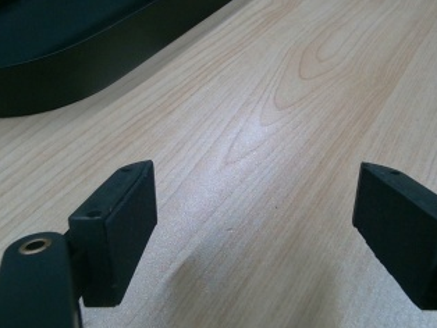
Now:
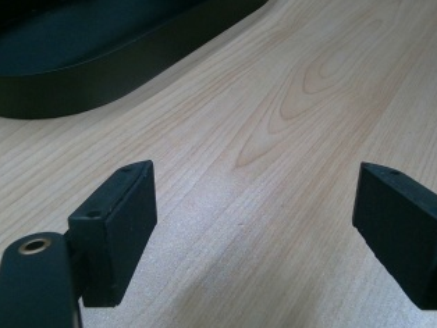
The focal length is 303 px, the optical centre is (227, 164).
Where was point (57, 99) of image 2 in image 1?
[29, 95]
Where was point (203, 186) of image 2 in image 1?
[189, 187]
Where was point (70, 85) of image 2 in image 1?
[41, 79]
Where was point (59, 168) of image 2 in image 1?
[32, 171]
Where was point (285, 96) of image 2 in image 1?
[280, 83]
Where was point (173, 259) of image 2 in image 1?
[155, 270]
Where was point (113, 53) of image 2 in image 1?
[87, 42]
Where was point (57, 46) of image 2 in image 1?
[33, 36]
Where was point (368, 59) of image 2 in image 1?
[370, 38]
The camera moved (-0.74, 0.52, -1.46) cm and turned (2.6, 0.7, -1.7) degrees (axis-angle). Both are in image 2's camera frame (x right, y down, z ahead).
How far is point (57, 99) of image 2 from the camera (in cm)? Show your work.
Match in image 1: (29, 95)
Lens distortion: small
Without the rotation = (29, 95) rotated by (-2.6, -0.7, 1.7) degrees = (28, 103)
Parallax in x = 28 - 57 = -29 px
Pixels from centre = 28 - 227 = -199 px
Depth = (focal length * move right - pixels from centre * move ahead) / parallax = (303 * (-0.74) - (-199) * (-1.46)) / (-29) = (-224.22 - 290.54) / (-29) = -514.76 / (-29) = 17.8 cm
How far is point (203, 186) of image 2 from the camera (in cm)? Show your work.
Match in image 1: (189, 187)
Lens distortion: small
Without the rotation = (189, 187) rotated by (-2.6, -0.7, 1.7) degrees = (184, 200)
Parallax in x = 184 - 203 = -19 px
Pixels from centre = 184 - 227 = -43 px
Depth = (focal length * move right - pixels from centre * move ahead) / parallax = (303 * (-0.74) - (-43) * (-1.46)) / (-19) = (-224.22 - 62.78) / (-19) = -287 / (-19) = 15.1 cm
